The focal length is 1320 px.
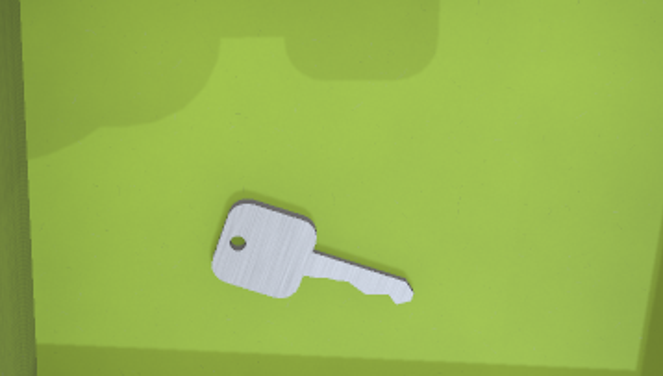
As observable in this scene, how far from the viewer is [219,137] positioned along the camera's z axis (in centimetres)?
31.3

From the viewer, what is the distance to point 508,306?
0.33 meters

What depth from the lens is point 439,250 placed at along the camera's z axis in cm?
32.5

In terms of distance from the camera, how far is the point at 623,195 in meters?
0.32

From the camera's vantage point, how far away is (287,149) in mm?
314

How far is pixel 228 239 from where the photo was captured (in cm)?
32.0

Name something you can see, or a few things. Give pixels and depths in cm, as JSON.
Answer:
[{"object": "bin", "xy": [413, 150], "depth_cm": 31.5}, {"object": "key", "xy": [287, 256], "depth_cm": 32.2}]

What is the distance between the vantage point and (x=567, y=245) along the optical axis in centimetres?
32.5

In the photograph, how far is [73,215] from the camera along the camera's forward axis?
321 mm
